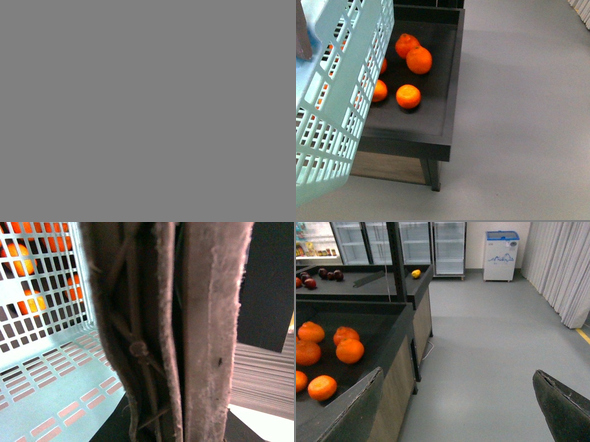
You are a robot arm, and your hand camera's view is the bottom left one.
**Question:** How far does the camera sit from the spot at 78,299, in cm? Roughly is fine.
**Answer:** 35 centimetres

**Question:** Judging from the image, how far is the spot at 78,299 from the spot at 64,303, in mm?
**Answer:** 25 millimetres

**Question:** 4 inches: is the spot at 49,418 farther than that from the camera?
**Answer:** yes

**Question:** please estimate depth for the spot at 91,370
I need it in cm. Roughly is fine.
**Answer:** 28 centimetres

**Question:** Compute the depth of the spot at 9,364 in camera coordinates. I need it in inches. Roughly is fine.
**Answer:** 12 inches

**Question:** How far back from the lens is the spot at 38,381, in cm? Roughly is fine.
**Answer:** 26 centimetres

